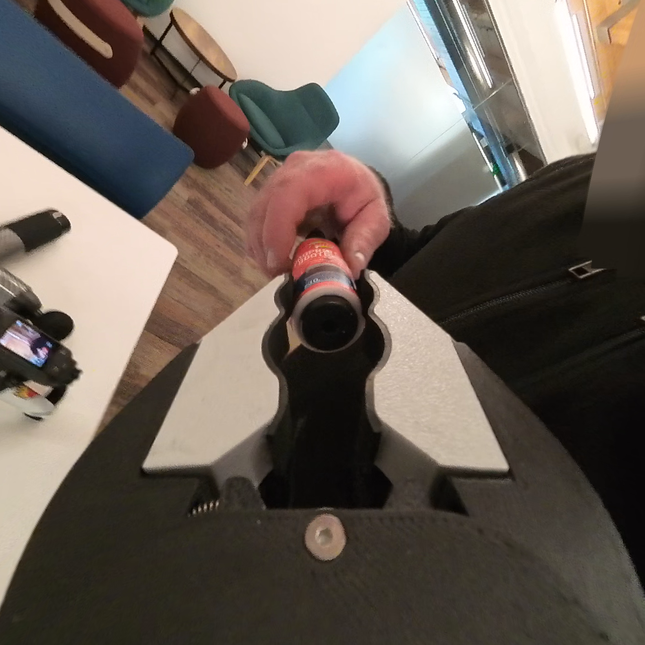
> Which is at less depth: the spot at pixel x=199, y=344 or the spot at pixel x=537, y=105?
spot at pixel x=199, y=344
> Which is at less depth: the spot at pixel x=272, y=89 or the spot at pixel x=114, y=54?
spot at pixel x=114, y=54
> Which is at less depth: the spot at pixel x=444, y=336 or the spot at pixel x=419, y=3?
spot at pixel x=444, y=336
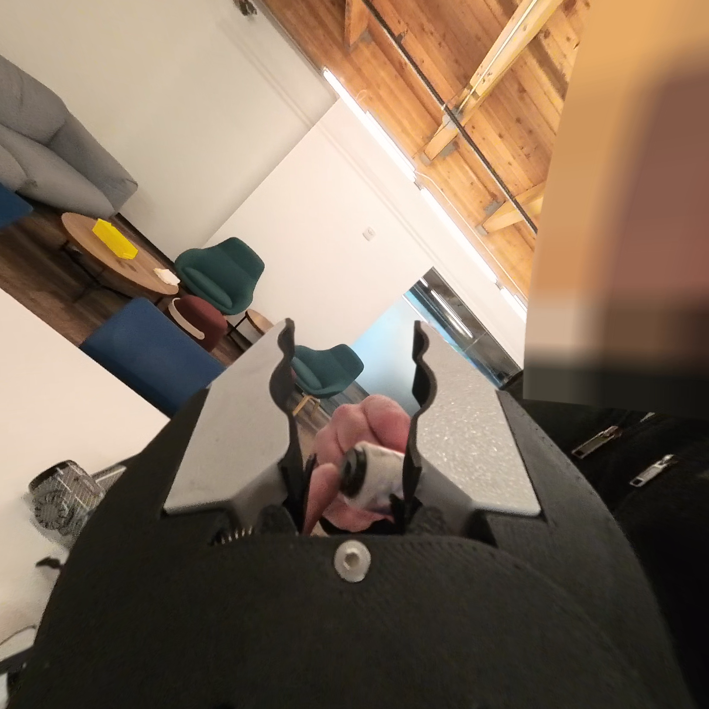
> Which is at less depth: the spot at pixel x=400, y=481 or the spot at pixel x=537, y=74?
spot at pixel x=400, y=481
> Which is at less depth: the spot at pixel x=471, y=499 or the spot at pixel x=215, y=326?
spot at pixel x=471, y=499
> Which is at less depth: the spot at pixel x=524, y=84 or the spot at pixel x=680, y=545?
spot at pixel x=680, y=545
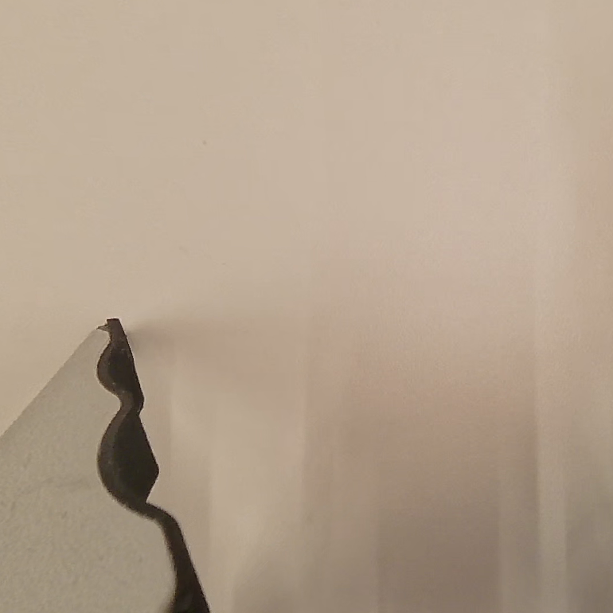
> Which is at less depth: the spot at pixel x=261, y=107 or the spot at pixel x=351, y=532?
spot at pixel x=351, y=532
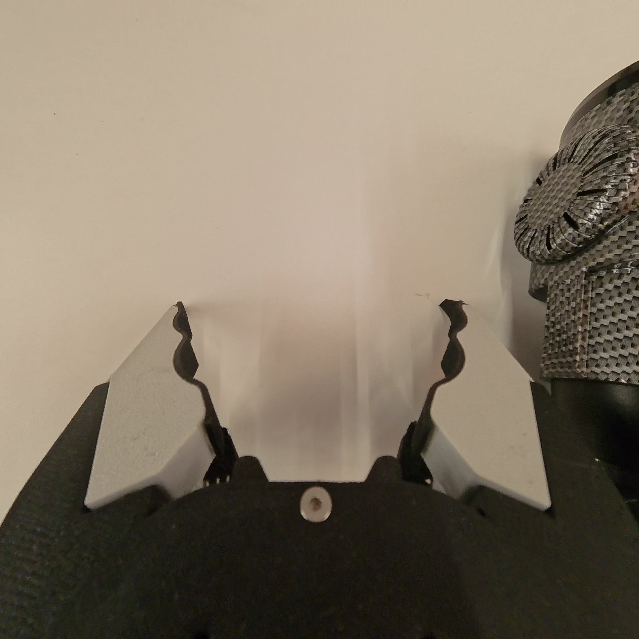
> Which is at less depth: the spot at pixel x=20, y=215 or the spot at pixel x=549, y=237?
spot at pixel x=549, y=237
